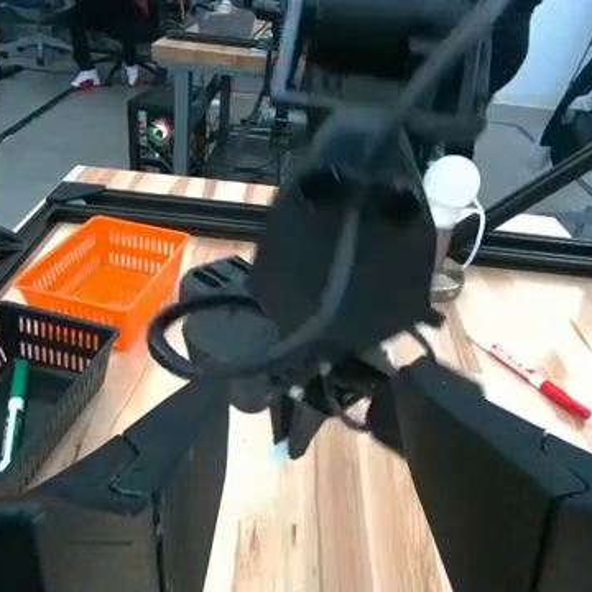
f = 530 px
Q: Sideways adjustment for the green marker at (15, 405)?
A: left by 209 millimetres
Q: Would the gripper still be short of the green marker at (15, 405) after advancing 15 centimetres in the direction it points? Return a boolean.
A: true
